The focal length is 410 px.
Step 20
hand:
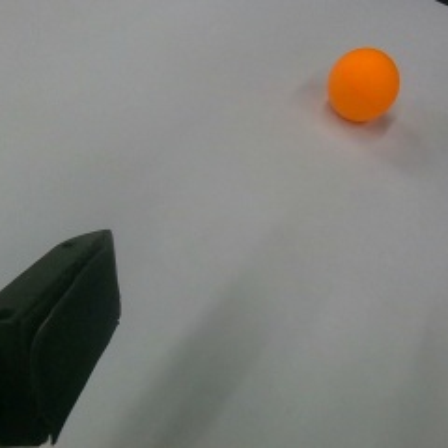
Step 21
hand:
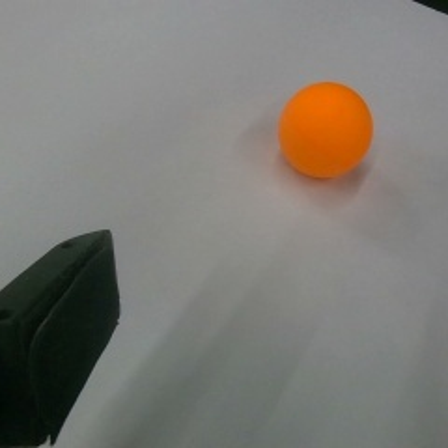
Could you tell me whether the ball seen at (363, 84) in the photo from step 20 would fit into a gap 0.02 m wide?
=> No.
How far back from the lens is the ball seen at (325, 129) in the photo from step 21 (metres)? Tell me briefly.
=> 0.160 m or so.
